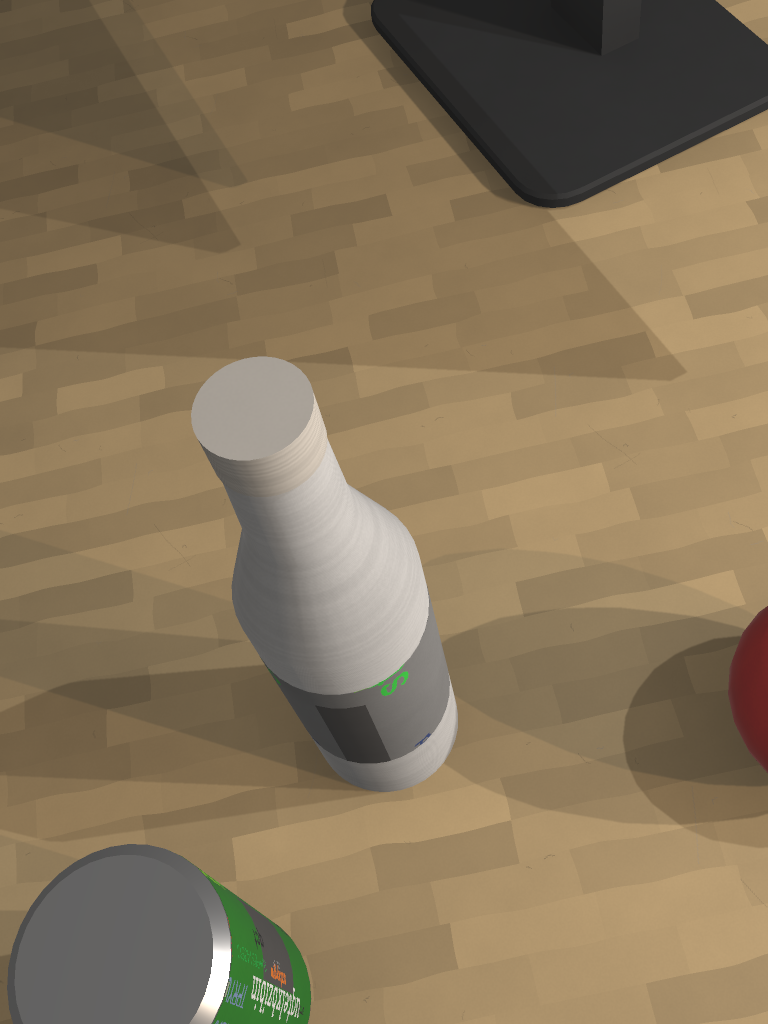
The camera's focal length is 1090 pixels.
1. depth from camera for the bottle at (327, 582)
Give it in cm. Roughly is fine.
Approx. 30 centimeters.
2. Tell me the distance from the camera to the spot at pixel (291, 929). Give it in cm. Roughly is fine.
Approx. 42 centimeters.
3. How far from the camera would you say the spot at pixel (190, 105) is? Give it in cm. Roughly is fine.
Approx. 67 centimeters.
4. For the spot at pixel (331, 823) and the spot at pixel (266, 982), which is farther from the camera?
The spot at pixel (331, 823).
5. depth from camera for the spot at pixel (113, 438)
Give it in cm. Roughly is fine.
Approx. 55 centimeters.
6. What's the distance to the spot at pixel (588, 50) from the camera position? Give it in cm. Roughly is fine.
Approx. 63 centimeters.
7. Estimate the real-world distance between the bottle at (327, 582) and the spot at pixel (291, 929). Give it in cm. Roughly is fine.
Approx. 19 centimeters.
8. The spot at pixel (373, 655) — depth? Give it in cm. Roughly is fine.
Approx. 33 centimeters.
